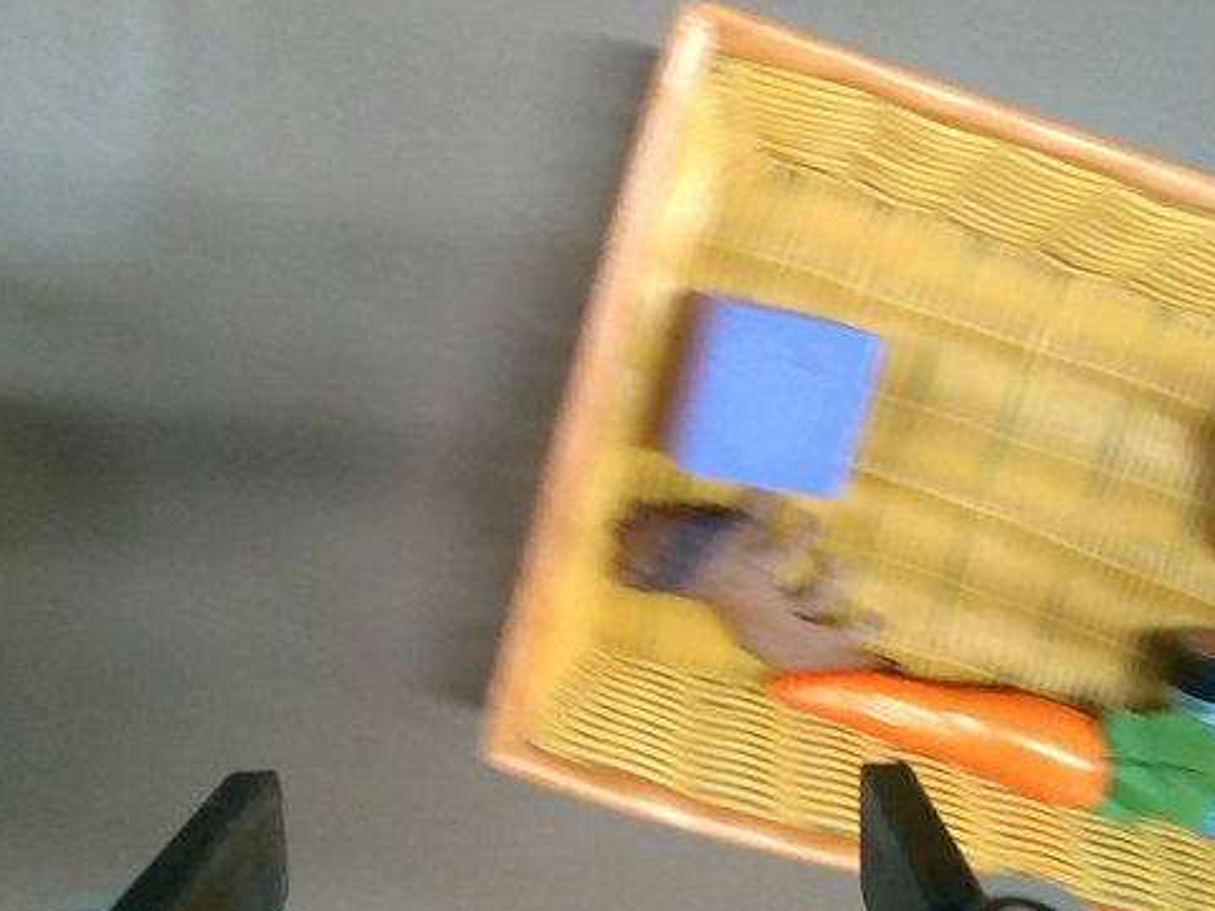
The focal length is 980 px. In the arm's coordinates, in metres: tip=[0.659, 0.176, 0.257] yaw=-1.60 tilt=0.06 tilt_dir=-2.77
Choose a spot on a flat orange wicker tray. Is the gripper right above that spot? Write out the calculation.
Flat orange wicker tray: at (585, 547)
Spot straight below the gripper: (594, 500)
Offset right in the picture ≈ -0.004 m
Offset up in the picture ≈ -0.023 m
Picture right, in the arm's axes = (cos(yaw), sin(yaw)) = (cos(-1.60), sin(-1.60)) = (-0.029, -1.000)
Picture up, in the arm's axes = (-sin(yaw), cos(yaw)) = (1.000, -0.029)
Move = offset right × picture right + offset up × picture up = -0.004 × (-0.029, -1.000) + (-0.023) × (1.000, -0.029) = (-0.023, 0.005) m
Goal = tip + move = (0.659, 0.176) + (-0.023, 0.005) = (0.636, 0.181) m
Length of the move = √((-0.023)² + 0.005²) = 0.024 m
Lined up (within 0.02 m)? 0.024 ≥ 0.02, so no
